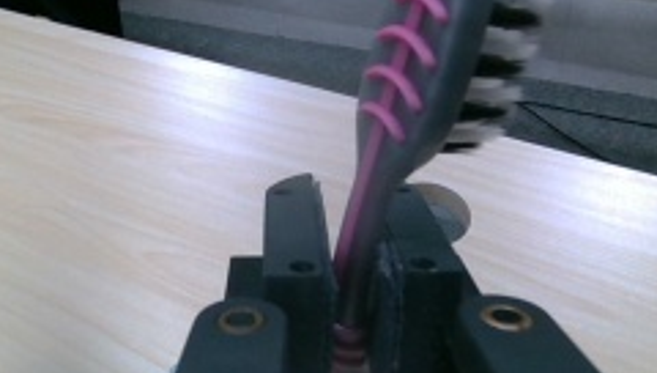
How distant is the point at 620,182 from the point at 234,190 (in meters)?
0.235

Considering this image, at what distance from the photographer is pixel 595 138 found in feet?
4.567

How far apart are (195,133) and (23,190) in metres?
0.119

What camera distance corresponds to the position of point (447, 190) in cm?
37.1

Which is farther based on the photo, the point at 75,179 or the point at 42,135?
the point at 42,135

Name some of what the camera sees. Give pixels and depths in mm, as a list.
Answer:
- toothbrush [417,53]: 75 mm

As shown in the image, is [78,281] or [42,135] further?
[42,135]

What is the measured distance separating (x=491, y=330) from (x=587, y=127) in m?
1.470

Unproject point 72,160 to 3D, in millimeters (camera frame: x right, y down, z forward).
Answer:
(-174, -18, 392)

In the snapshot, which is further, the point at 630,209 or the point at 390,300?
the point at 630,209

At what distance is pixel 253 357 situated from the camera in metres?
0.064

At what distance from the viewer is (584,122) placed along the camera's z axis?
4.680 feet

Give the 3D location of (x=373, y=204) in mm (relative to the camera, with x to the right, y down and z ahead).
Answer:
(6, 3, 85)

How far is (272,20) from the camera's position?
174.1 cm

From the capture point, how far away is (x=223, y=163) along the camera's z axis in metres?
0.390

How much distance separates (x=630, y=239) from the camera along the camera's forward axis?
344 millimetres

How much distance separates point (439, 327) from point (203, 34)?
172.3 centimetres

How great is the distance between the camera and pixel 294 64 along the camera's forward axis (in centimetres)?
158.9
